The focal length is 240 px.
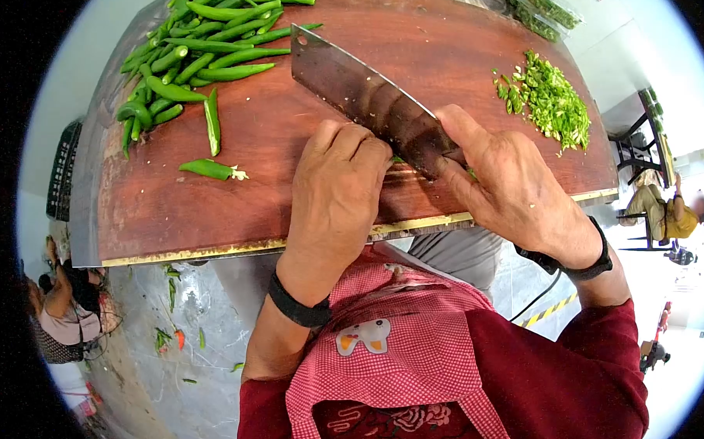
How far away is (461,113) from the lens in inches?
5.09

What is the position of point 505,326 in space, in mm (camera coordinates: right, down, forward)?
(178, 129, 219)

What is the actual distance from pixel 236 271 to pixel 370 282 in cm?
19.9

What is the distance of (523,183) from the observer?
0.367 feet

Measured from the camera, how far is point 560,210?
10.9 cm

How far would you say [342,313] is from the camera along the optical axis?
0.33 meters

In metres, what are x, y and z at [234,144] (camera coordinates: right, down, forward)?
(-0.130, -0.080, 0.229)

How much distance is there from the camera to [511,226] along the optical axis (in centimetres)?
12.7

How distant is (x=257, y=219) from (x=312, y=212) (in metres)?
0.08

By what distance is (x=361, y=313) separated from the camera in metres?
0.31

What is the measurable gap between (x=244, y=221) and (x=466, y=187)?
8.01 inches

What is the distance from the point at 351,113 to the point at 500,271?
118.5cm

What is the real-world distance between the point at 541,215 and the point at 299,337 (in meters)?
0.24

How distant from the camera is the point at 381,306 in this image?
316 mm

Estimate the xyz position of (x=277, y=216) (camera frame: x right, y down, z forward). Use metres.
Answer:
(-0.073, -0.002, 0.228)

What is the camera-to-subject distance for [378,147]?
7.00 inches

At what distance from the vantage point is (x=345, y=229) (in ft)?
0.57
